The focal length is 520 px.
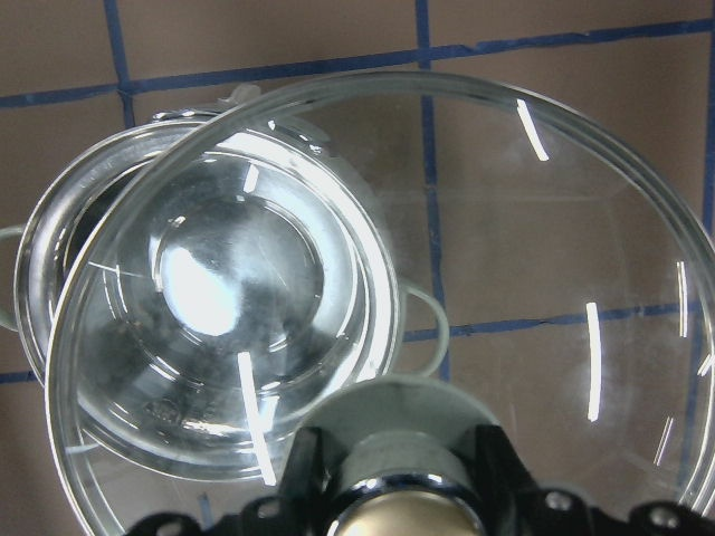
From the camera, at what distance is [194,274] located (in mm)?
337

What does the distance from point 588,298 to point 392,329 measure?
0.23 metres

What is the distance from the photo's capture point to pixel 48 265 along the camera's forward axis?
12.62 inches

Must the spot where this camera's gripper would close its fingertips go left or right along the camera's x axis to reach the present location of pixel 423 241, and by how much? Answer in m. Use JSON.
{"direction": "right", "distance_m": 0.044}

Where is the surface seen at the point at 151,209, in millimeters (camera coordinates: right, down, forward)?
(-78, -23, 195)

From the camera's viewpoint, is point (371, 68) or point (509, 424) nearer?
point (371, 68)

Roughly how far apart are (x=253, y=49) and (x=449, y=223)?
21.4 cm

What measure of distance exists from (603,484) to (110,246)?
46.5cm

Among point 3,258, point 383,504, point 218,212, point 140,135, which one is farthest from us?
point 3,258

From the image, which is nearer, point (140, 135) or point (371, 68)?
point (140, 135)

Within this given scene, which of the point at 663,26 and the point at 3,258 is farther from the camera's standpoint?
the point at 3,258

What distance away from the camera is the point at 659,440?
0.46 metres

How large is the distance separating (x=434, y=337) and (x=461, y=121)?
191mm

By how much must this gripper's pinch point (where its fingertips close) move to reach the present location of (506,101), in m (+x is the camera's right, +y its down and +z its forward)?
(0.039, -0.116, 0.018)

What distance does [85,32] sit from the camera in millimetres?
404

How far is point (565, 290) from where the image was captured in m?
0.46

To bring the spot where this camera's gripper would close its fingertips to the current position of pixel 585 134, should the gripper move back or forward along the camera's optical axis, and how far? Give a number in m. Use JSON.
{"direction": "forward", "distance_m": 0.019}

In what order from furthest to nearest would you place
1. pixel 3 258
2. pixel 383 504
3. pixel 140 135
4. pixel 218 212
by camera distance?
pixel 3 258 > pixel 218 212 > pixel 140 135 > pixel 383 504

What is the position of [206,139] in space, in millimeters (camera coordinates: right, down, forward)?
(-54, -47, 185)

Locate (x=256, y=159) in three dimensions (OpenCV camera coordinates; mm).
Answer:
(-58, -62, 292)

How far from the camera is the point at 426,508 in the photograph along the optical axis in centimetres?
11.9

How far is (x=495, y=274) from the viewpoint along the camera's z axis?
1.508ft

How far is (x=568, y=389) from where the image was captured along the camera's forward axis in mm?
482

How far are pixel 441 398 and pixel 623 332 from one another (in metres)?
0.37

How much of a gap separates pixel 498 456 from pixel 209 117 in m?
0.26

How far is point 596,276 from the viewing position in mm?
453

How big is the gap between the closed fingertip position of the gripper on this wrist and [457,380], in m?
0.34
